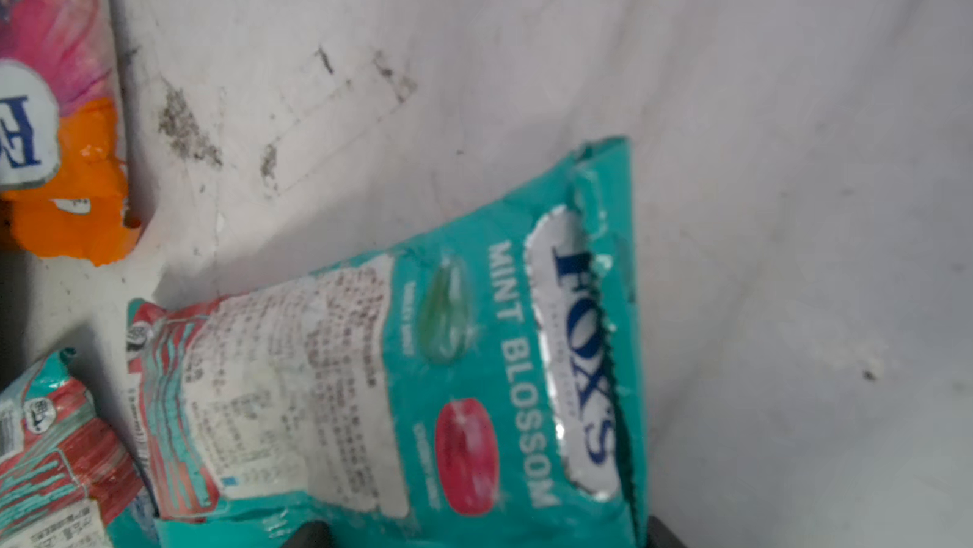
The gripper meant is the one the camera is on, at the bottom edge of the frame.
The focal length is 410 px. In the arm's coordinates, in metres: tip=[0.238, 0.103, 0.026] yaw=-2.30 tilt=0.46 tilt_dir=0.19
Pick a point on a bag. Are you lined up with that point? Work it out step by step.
Bag: pixel (306, 418)
Where the gripper would land: (499, 501)
Gap right in the picture ≈ -0.031 m
Gap up in the picture ≈ 0.030 m
Picture right, in the arm's axes = (cos(yaw), sin(yaw)) = (cos(-2.30), sin(-2.30)) = (-0.666, -0.746)
Picture up, in the arm's axes = (-sin(yaw), cos(yaw)) = (0.746, -0.666)
Move = gap right × picture right + gap up × picture up = -0.031 × (-0.666, -0.746) + 0.030 × (0.746, -0.666) = (0.043, 0.003) m
Target = tip + move = (0.238, 0.103) + (0.043, 0.003) = (0.281, 0.106) m
Length of the move = √(0.043² + 0.003²) = 0.043 m
Lined up (within 0.02 m)? 0.043 ≥ 0.02, so no
